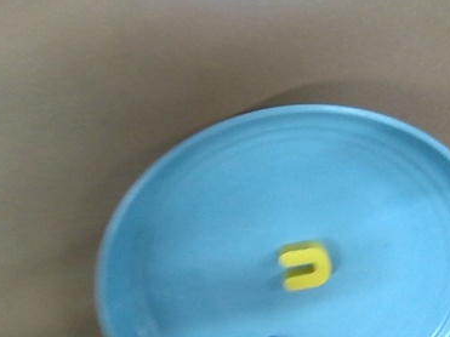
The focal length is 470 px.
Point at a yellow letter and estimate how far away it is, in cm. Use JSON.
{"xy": [305, 266], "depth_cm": 24.1}
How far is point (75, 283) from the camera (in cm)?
24.6
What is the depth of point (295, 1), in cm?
19.3
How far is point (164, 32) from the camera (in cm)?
19.6
